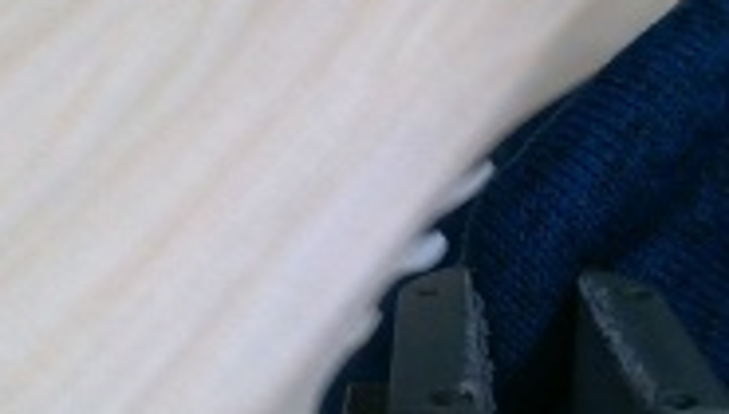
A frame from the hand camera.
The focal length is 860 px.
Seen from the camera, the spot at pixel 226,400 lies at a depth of 223 millimeters.
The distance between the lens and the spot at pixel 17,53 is 299 millimeters.
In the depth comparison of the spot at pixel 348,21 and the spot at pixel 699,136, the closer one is the spot at pixel 699,136.
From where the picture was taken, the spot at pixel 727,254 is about 114 millimeters away.
